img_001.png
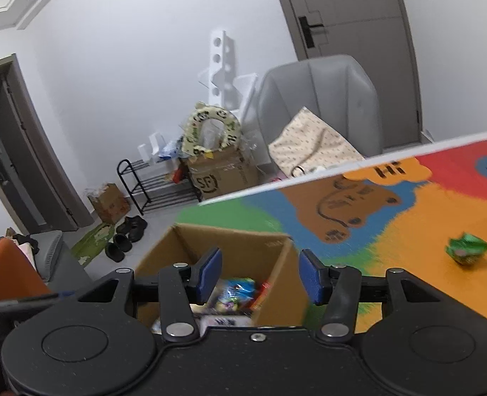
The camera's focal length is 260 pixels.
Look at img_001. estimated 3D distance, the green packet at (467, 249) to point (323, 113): 3 ft
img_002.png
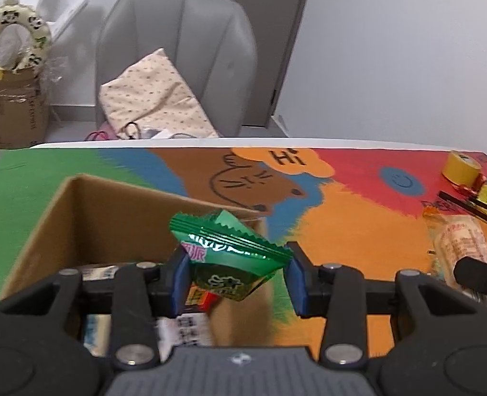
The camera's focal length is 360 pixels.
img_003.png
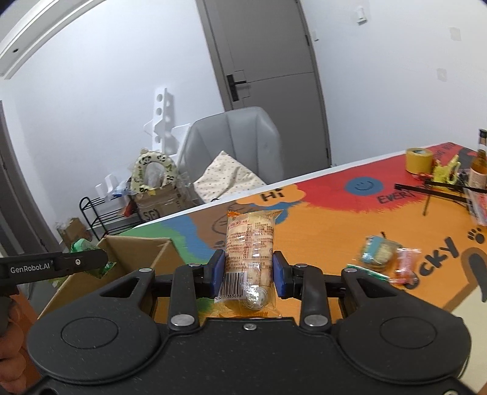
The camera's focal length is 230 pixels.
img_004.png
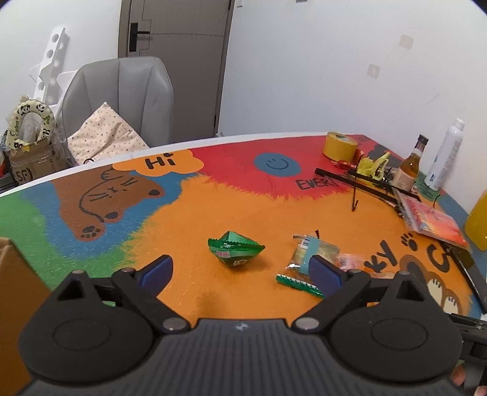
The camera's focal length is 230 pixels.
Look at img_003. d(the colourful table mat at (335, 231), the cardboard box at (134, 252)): 1 ft
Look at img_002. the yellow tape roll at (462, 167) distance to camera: 2 ft
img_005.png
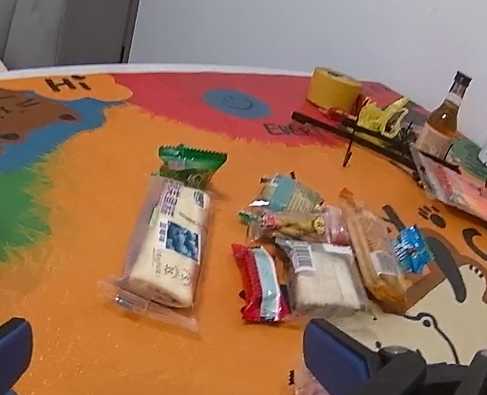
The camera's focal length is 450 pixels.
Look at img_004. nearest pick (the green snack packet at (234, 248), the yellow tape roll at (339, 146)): the green snack packet
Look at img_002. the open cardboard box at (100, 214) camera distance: 1 ft
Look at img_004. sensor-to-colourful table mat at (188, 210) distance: 1 ft
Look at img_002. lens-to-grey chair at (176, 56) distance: 3 ft
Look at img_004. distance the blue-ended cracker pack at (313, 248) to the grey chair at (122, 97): 3 ft
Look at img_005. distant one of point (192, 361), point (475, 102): point (475, 102)
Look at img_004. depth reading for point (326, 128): 3 ft
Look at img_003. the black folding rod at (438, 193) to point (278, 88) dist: 6 ft
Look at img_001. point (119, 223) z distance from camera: 8 ft
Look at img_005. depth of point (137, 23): 7 ft
